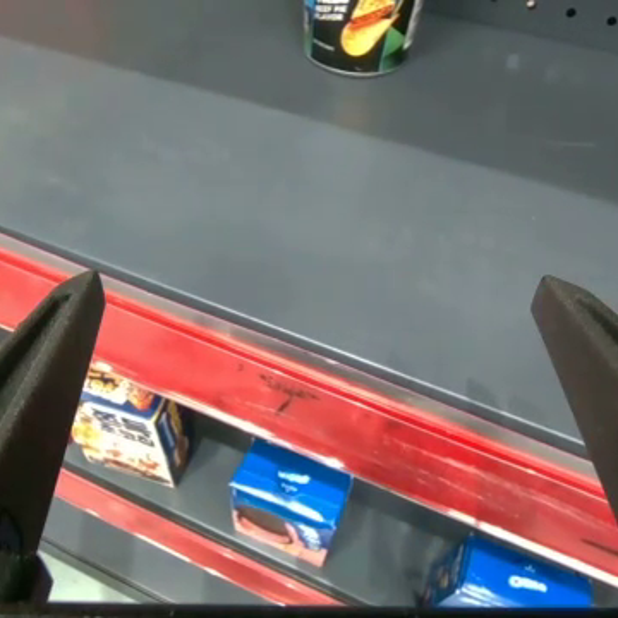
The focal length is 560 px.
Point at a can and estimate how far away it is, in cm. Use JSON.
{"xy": [359, 31], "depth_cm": 31.0}
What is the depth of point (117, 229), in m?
0.248
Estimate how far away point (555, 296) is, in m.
0.113
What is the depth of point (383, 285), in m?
0.231
